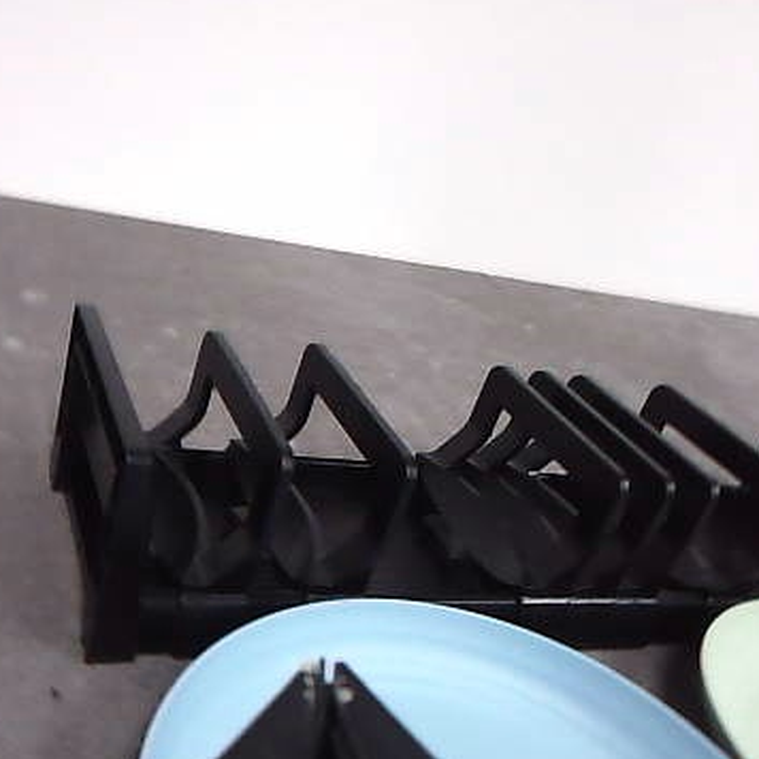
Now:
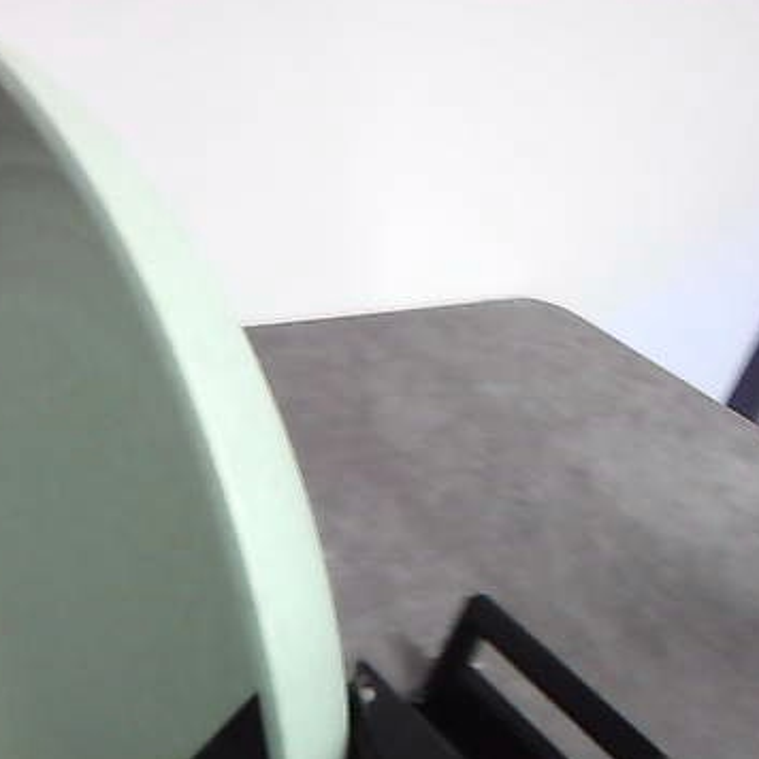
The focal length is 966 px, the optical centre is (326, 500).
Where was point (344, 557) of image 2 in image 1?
hidden
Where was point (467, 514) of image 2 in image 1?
out of view
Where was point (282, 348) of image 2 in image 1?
[619, 308]
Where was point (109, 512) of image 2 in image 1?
out of view
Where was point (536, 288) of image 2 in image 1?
out of view
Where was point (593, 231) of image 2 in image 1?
out of view
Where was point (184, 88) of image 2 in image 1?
[583, 46]
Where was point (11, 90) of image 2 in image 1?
out of view
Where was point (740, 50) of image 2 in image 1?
out of view
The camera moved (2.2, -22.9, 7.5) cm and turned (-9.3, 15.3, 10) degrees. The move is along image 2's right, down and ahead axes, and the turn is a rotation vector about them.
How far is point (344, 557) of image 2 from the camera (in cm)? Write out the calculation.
In image 1: hidden, so can't triangulate
Estimated depth: about 62.8 cm
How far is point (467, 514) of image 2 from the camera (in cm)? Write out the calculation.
In image 1: out of view, so can't triangulate
Estimated depth: about 71.1 cm
